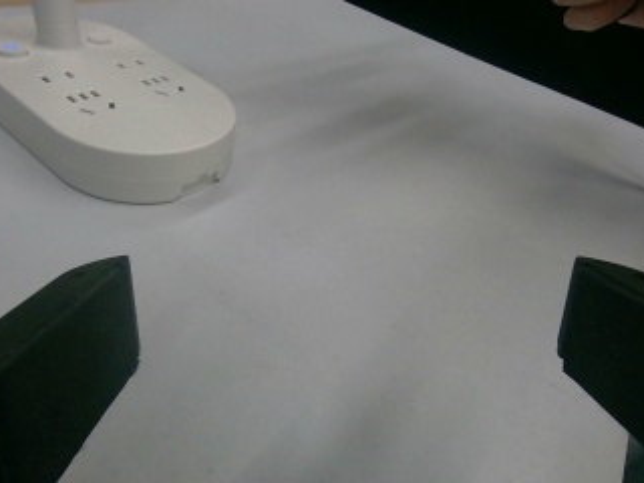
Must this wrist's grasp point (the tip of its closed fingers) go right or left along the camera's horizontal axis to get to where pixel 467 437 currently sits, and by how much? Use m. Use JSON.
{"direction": "right", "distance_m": 0.049}

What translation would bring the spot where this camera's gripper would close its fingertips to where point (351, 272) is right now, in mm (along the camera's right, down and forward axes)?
(8, 8, 102)

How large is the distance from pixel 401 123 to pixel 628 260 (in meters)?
0.185

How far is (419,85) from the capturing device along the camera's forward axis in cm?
42.5

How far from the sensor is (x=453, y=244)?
0.254m

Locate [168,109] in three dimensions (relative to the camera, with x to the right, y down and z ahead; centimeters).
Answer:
(-8.2, -7.0, 22.9)

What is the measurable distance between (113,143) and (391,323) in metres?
0.151

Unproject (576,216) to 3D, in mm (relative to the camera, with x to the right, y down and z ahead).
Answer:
(179, -18, 312)

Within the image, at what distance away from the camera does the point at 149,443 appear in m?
0.137

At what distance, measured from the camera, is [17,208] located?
0.637 ft

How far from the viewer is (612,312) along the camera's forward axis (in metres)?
0.072

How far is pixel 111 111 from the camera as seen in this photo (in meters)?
0.215

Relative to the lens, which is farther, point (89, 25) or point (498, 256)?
point (89, 25)

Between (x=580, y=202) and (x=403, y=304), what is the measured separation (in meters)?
0.205

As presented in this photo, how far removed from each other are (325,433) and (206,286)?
78 millimetres

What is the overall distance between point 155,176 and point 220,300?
0.070 metres

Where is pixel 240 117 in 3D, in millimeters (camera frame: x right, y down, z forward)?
(-57, -86, 302)

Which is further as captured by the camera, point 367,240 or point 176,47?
point 176,47

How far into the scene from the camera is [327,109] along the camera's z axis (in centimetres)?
34.3

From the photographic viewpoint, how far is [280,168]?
26.9 centimetres

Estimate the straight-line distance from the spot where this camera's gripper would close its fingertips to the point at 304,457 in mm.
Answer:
74

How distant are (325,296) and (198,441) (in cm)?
8.3

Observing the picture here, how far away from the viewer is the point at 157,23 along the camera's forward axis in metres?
0.393

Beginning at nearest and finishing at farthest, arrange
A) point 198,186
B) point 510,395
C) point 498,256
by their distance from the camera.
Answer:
point 510,395 < point 198,186 < point 498,256

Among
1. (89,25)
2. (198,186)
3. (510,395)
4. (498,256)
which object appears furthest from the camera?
(89,25)

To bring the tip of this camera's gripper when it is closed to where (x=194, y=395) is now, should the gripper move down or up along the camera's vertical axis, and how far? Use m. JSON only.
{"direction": "down", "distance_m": 0.047}

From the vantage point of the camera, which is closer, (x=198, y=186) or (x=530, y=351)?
(x=530, y=351)
